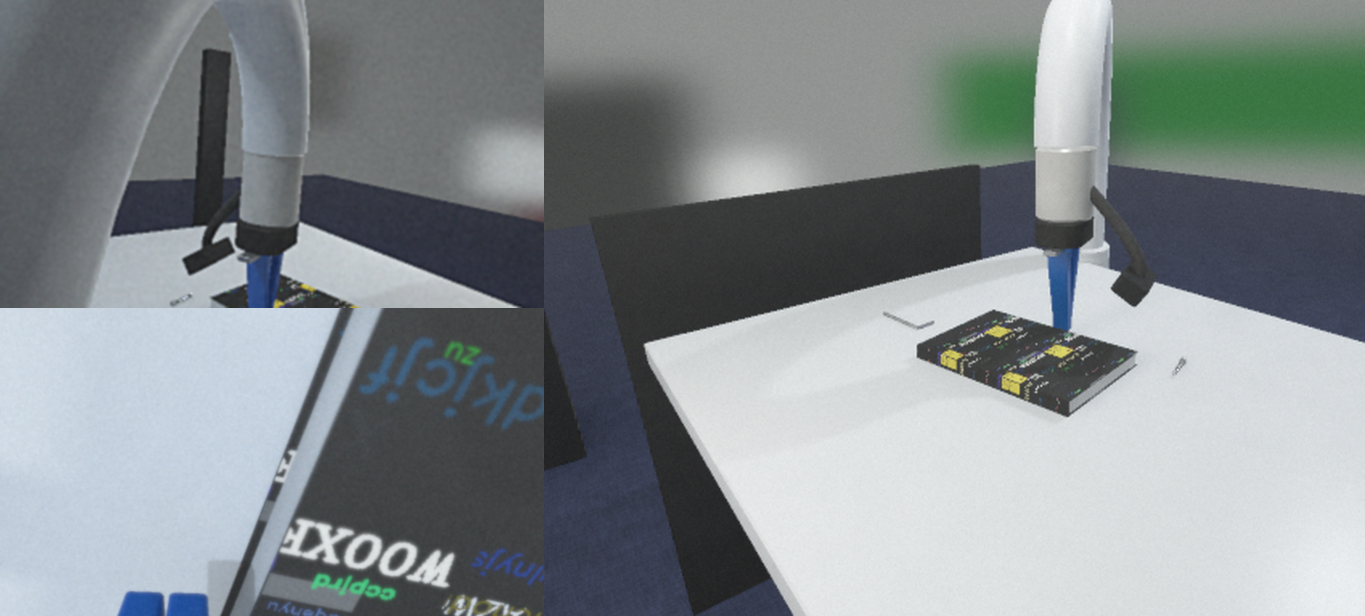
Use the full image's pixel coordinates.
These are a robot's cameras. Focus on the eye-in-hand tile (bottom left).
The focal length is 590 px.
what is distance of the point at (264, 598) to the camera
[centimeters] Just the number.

8.2

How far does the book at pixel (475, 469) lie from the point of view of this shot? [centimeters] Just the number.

7.1

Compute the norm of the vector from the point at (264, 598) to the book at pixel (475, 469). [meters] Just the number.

0.033

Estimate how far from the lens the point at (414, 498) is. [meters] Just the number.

0.073

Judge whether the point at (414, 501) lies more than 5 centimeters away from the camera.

yep

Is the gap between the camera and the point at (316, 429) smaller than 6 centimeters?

nope

